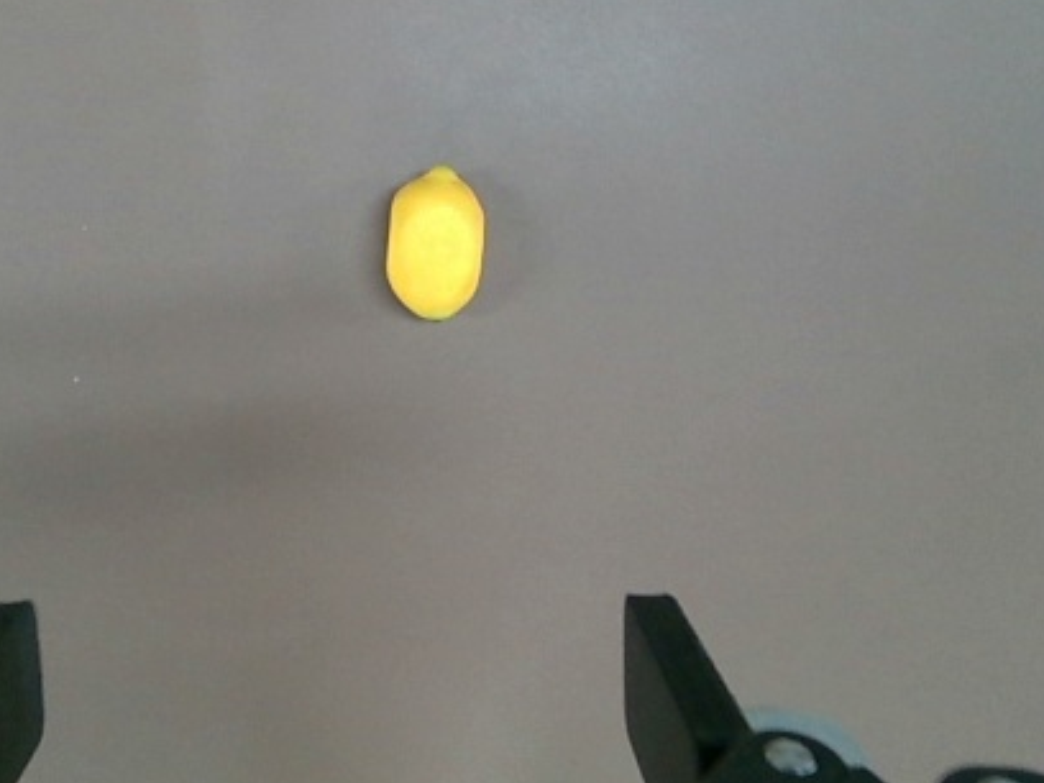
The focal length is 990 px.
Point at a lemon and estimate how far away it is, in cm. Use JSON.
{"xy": [433, 239], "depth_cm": 56.9}
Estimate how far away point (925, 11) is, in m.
0.61
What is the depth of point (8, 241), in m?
0.63
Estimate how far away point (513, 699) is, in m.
0.66
